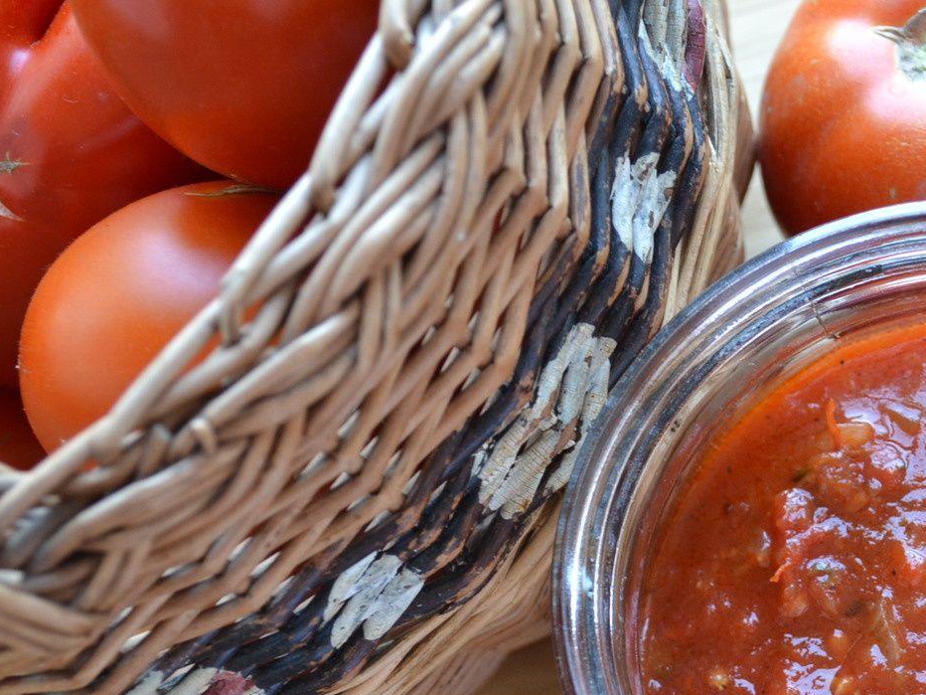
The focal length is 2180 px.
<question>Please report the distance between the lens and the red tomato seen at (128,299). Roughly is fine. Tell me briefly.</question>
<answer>That's 304 millimeters.</answer>
